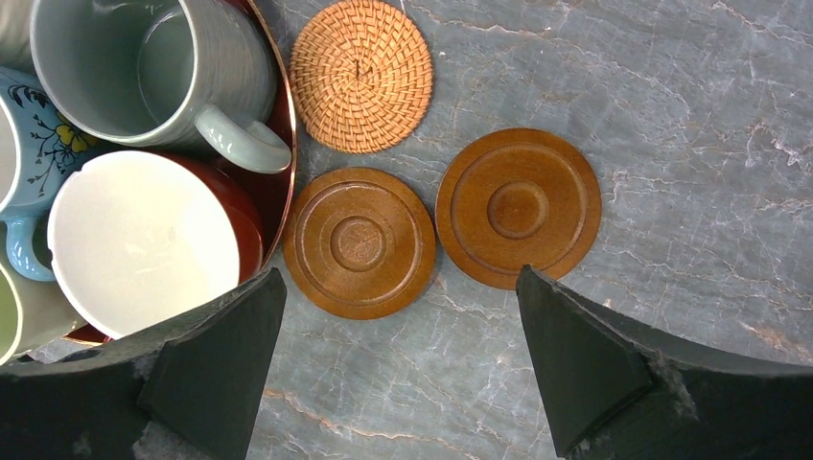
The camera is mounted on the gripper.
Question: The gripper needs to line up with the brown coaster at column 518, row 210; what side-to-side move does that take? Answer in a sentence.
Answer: To be in line with the brown coaster at column 518, row 210, the fingertips should slide 3.1in right.

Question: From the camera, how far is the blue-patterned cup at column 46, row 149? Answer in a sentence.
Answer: Measured from the camera, the blue-patterned cup at column 46, row 149 is 8.2in away.

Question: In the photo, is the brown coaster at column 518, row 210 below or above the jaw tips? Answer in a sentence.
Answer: The brown coaster at column 518, row 210 appears above the jaw tips in the photo.

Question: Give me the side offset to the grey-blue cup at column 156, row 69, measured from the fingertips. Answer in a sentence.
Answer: Measured sideways from the fingers, the position of the grey-blue cup at column 156, row 69 is 6.7in left.

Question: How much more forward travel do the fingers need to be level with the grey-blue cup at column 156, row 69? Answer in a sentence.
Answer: To be level with the grey-blue cup at column 156, row 69, the gripper must still advance 7.3in.

